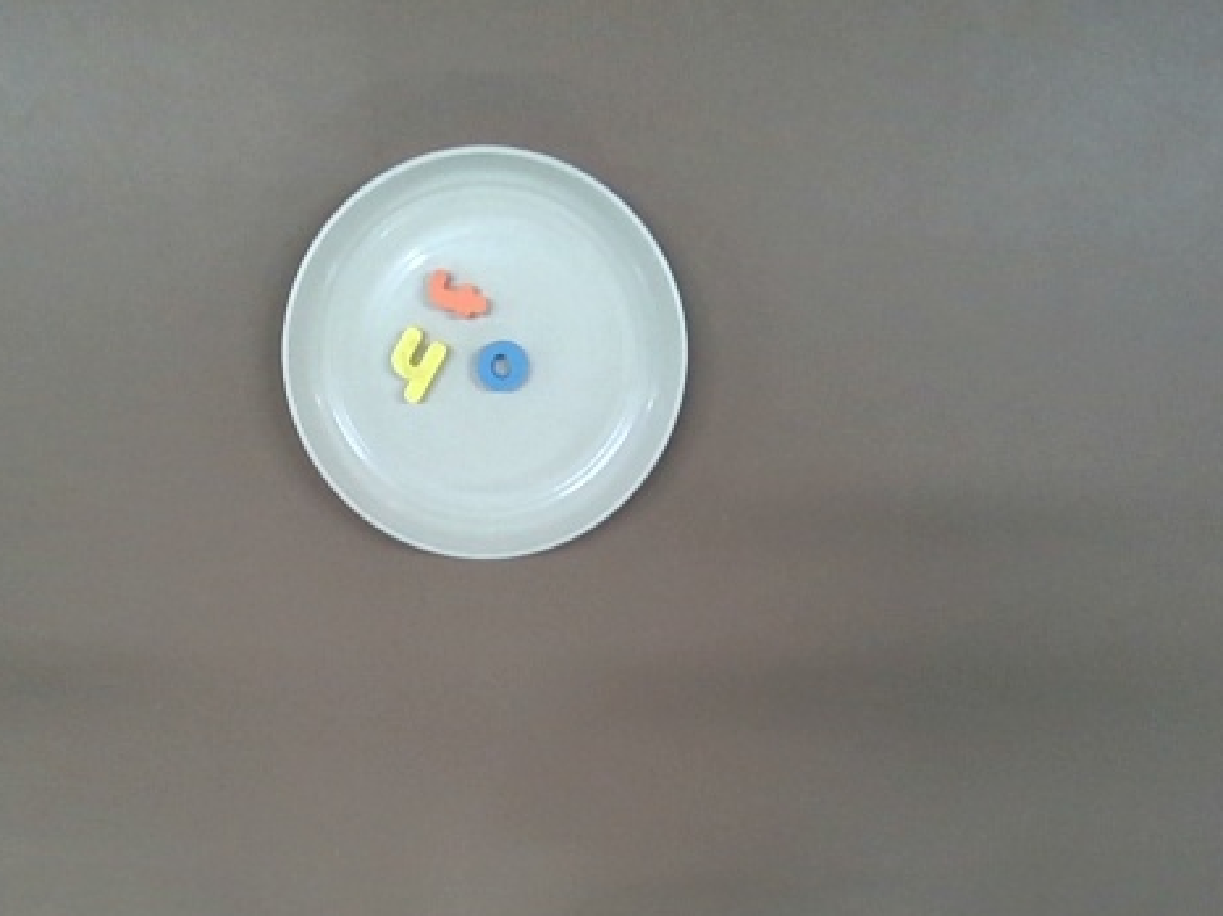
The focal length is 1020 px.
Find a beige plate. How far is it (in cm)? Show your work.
Pixel: (355, 447)
Endpoints: (484, 148), (484, 560)
Size in the image = 560 - 148 = 412 px
True size: about 20.0 cm
Depth = focal length * true size / size in the image = 1020 * 20.0 / 412 = 49.5 cm
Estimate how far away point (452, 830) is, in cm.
61.1
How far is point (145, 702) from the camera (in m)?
0.59
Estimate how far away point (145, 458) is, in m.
0.54
